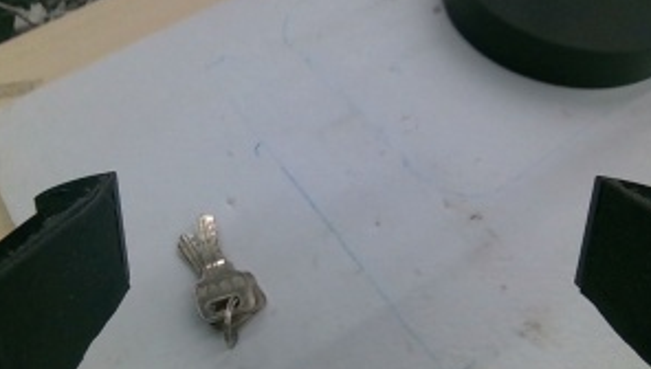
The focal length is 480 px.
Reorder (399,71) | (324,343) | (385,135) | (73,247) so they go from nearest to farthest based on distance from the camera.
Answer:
(73,247)
(324,343)
(385,135)
(399,71)

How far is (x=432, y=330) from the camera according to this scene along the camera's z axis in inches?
8.22

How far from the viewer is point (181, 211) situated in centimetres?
23.5

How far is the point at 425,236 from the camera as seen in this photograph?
0.753ft

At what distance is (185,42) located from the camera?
28.9cm

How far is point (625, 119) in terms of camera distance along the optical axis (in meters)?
0.26

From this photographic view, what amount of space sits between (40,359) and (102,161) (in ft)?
0.68

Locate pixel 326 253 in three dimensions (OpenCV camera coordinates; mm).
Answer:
(0, 32, 225)

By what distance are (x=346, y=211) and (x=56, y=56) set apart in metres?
0.23

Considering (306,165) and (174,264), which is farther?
(306,165)

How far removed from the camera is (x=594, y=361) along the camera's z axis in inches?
8.01

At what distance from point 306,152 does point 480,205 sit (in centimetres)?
9.1

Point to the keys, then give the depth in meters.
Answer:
(218, 275), 0.212 meters

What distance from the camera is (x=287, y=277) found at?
219 millimetres

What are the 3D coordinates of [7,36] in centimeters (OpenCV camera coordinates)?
(-79.5, -37.2, 113.9)

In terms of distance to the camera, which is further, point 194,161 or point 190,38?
point 190,38

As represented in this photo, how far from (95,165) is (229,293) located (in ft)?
0.35

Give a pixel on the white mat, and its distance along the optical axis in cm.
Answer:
[410,233], 23.0 cm

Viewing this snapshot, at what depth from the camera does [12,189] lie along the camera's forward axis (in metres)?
0.24
